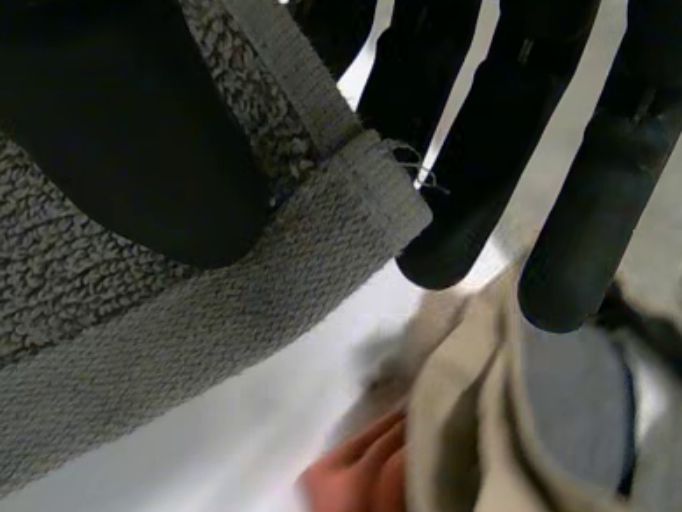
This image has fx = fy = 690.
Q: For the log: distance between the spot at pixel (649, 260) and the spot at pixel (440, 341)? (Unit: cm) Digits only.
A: 38.1
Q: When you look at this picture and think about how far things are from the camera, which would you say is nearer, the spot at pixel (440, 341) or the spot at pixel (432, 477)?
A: spot at pixel (432, 477)
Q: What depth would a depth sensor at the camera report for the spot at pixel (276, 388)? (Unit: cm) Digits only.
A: 27.7
